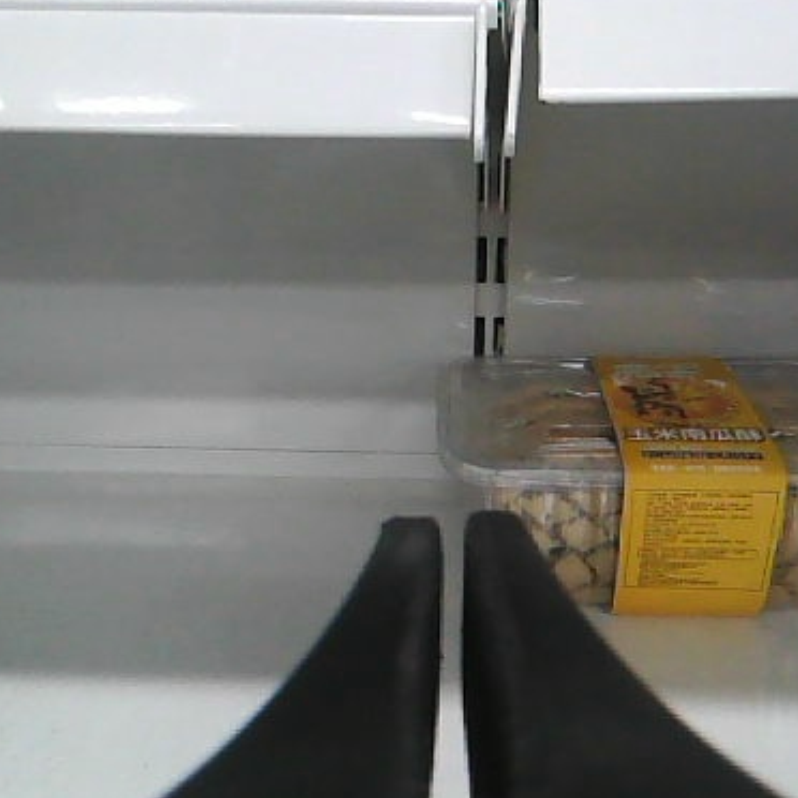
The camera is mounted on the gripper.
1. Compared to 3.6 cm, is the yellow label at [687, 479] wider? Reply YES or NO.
YES.
